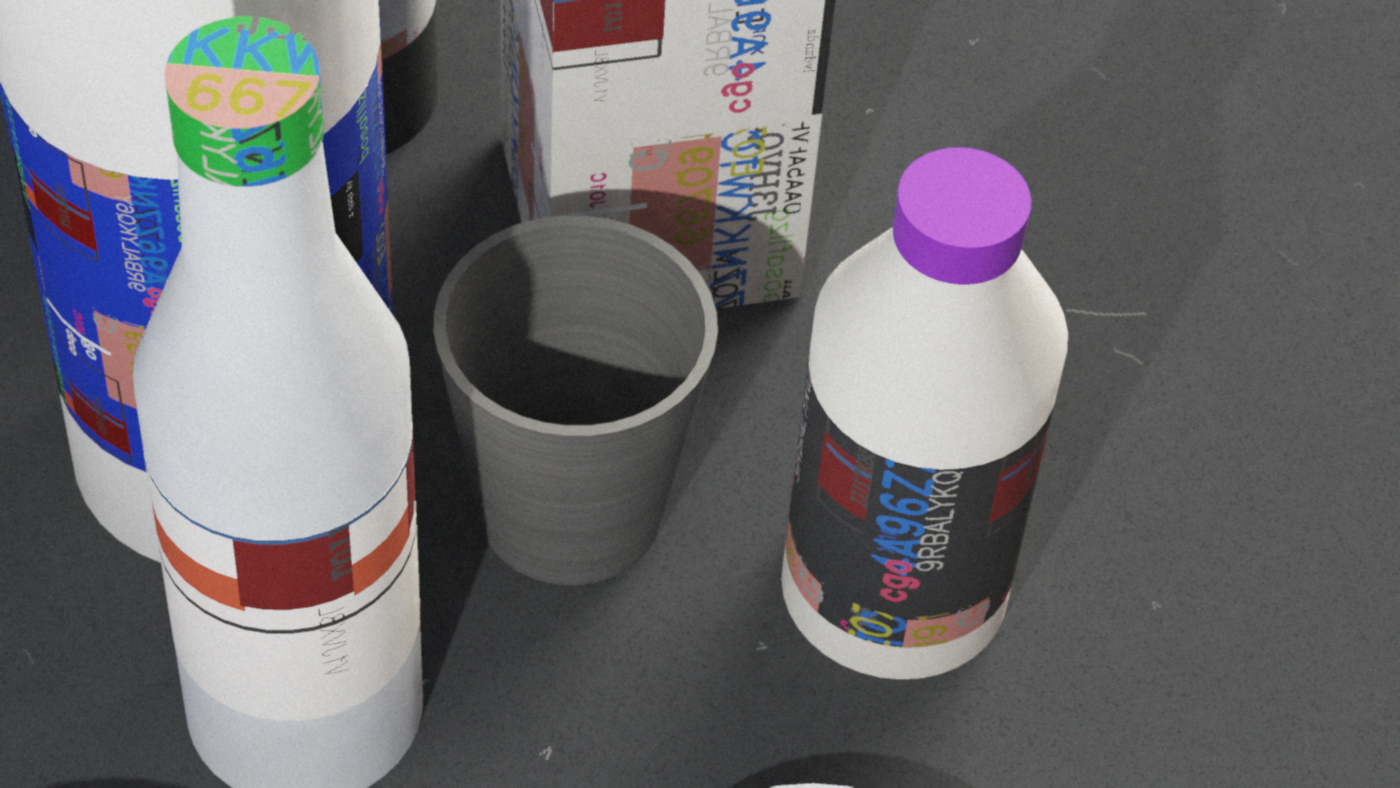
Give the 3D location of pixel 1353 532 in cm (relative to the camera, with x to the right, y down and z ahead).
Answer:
(17.8, 3.8, 81.8)

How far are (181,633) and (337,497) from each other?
80 mm

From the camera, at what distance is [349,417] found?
64.1 centimetres

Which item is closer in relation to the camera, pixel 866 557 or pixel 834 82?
pixel 866 557

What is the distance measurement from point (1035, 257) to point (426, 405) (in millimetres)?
183

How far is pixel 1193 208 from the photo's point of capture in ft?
2.91

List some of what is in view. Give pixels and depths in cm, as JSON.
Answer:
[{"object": "bottle", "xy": [277, 437], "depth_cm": 63.6}]

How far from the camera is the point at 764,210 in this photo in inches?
32.45

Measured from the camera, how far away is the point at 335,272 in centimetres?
62.7

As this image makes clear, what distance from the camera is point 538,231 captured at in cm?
76.6

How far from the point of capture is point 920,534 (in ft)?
2.40

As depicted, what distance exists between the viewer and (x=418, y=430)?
0.82 meters

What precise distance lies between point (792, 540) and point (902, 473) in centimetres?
6.8

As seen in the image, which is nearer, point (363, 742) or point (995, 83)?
point (363, 742)

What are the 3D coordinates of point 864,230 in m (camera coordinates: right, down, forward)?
(0.048, -0.048, 0.876)

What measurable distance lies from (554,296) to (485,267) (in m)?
0.03

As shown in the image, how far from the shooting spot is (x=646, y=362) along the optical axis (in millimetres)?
790
